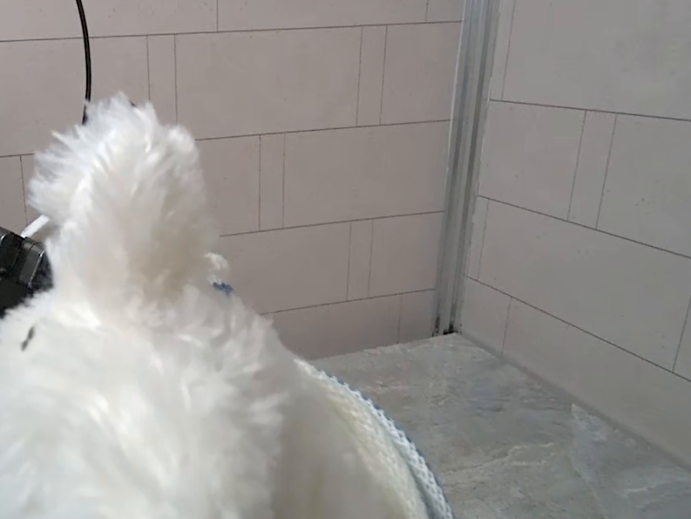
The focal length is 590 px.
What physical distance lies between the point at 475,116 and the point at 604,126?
0.177 metres

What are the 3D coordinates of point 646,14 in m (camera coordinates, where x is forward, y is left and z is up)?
(0.778, -0.300, 0.251)

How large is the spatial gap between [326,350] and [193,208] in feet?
2.932

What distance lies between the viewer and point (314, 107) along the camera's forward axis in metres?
0.858

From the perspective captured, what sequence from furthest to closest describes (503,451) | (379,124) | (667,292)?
1. (379,124)
2. (667,292)
3. (503,451)

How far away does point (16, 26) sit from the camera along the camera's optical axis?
608 millimetres

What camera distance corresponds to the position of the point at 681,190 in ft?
2.557

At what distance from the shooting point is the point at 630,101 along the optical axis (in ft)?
2.640

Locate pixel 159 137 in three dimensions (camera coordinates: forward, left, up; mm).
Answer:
(102, 33, 20)

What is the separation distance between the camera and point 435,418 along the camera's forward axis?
0.791 meters

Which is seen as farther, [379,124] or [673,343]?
[379,124]

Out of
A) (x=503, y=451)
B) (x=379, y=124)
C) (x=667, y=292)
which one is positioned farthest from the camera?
(x=379, y=124)

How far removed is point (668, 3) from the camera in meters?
0.759

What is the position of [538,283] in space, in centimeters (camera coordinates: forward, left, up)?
(93.5, -23.5, -2.9)

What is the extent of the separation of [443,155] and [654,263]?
0.297 m

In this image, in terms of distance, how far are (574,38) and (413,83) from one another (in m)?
0.190

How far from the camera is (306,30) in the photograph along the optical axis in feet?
2.694

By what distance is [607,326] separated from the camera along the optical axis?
865 mm

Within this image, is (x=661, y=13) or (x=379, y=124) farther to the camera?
(x=379, y=124)

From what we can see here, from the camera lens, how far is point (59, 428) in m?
0.071

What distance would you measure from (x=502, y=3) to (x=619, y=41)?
17.6cm

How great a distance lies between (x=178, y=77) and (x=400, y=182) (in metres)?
0.381
